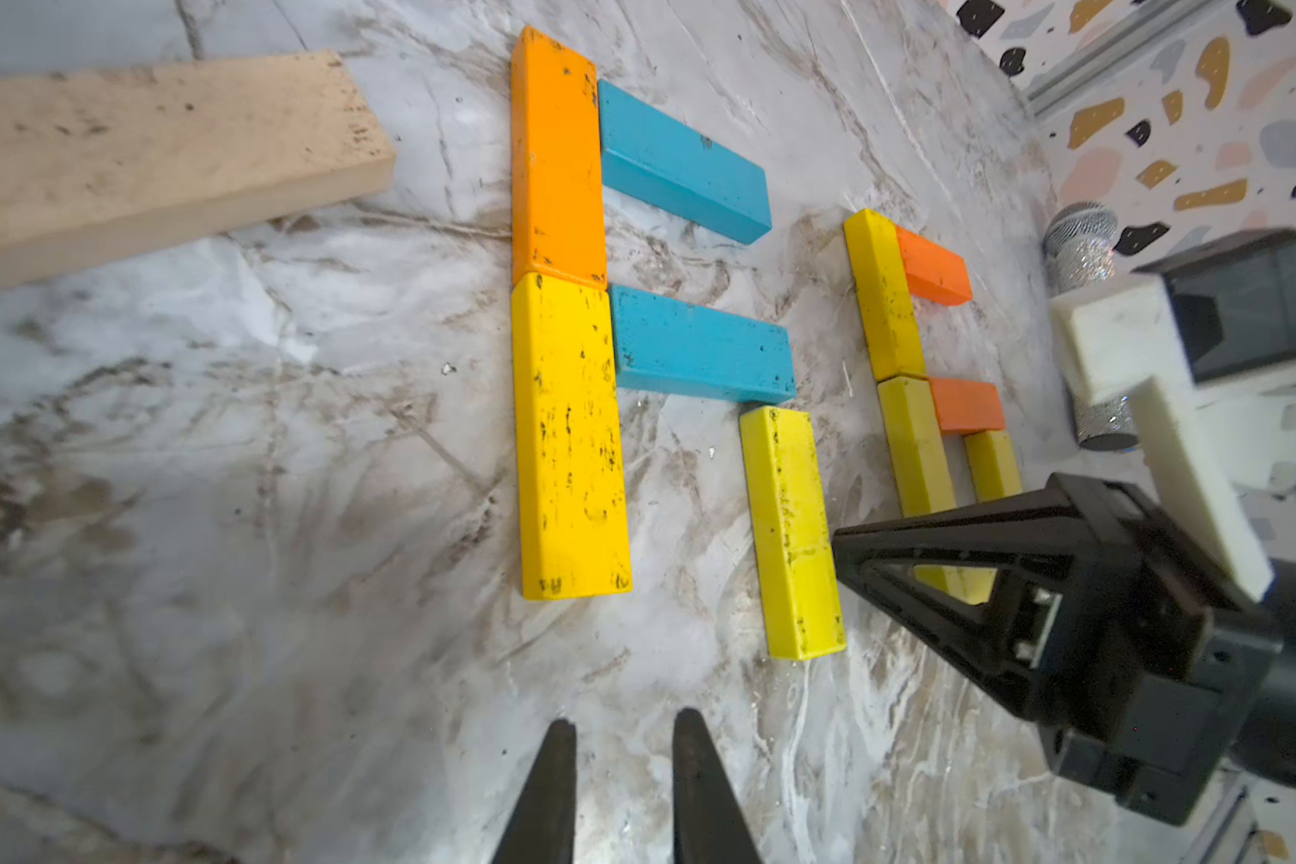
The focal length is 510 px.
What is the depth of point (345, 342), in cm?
13.4
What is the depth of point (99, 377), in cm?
10.6
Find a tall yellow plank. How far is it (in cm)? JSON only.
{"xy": [569, 441], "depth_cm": 14.7}
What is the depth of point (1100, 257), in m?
0.461
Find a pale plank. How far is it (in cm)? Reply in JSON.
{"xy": [123, 148], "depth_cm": 10.5}
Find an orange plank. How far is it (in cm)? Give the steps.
Position in the image: (556, 157)
Edges: (512, 158), (602, 157)
Size in the image = √((602 − 512)² + (158 − 157)²) = 90 px
Real size ≈ 3.1 cm
Depth = focal length × real size / size in the image = 510 × 3.1 / 90 = 17.6 cm
